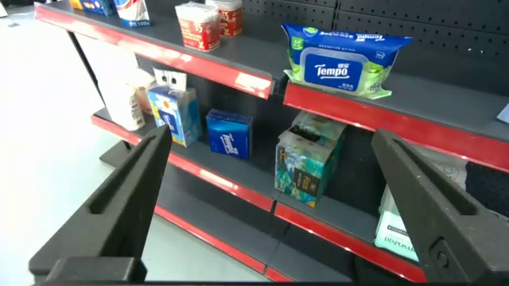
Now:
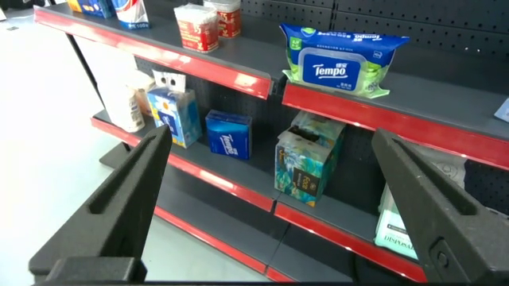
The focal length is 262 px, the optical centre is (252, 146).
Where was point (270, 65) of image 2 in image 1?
[272, 65]
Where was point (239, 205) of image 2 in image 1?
[239, 205]
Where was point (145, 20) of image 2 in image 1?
[146, 18]
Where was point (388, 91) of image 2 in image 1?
[390, 92]
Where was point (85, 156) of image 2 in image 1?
[85, 154]
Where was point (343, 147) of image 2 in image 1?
[343, 147]
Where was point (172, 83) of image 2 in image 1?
[173, 81]
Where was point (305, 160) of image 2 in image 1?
[305, 160]
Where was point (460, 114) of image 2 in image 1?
[463, 116]
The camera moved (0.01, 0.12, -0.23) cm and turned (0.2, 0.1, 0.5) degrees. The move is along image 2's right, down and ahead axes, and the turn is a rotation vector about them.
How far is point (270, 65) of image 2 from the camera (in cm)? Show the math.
In image 1: (272, 65)
Lens distortion: small
Corrected for the turn = (272, 65) rotated by (-0.2, -0.1, -0.5) degrees = (271, 66)
Parallax in x = 271 - 270 = 1 px, too small to triangulate
Estimated depth ≈ 54.1 cm
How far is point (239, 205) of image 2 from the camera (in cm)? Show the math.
In image 1: (239, 205)
Lens distortion: small
Corrected for the turn = (239, 205) rotated by (-0.2, -0.1, -0.5) degrees = (239, 206)
Parallax in y = 206 - 205 = 1 px, too small to triangulate
Estimated depth ≈ 121.5 cm
